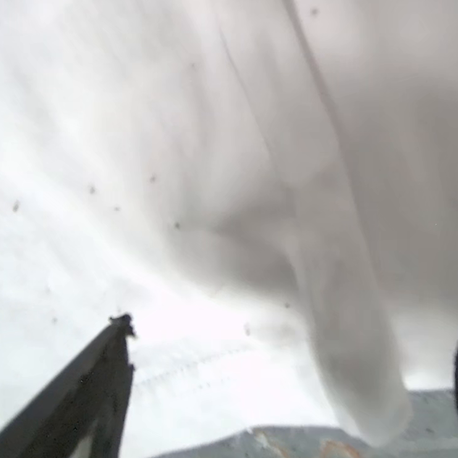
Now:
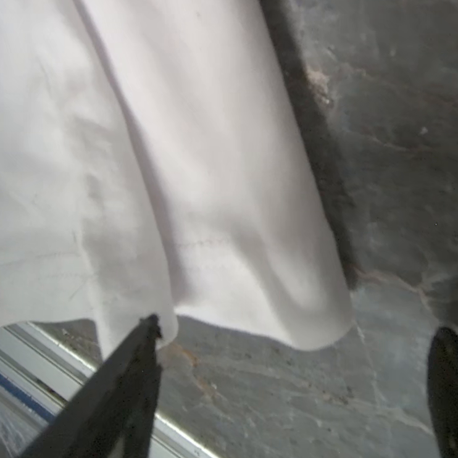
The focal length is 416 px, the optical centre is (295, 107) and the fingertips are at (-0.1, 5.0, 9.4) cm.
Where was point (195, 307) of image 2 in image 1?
[408, 375]
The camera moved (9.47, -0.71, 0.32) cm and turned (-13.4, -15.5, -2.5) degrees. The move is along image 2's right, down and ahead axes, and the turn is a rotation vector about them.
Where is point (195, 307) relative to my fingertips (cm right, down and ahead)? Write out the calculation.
In image 1: (408, 375)
Lens distortion: small
Corrected for the turn = (408, 375) rotated by (13.4, 15.5, 2.5) degrees = (509, 280)
Disparity in x = 509 - 195 = 314 px
Pixels from centre = 509 - 295 = 214 px
Depth = (focal length × move right - pixels from centre × move ahead) / disparity = (416 × 9.47 - 214 × 0.32) / 314 = (3939.52 - 68.48) / 314 = 3871.04 / 314 = 12.3 cm
Right of the camera ≈ -2.9 cm
Down from the camera ≈ 5.5 cm
From the fingertips = (right, down, depth) - fingertips = (-2.9, 5.5, 12.3) - (-0.1, 5.0, 9.4) = (-2.8, 0.5, 2.9) cm
Between the fingers? no
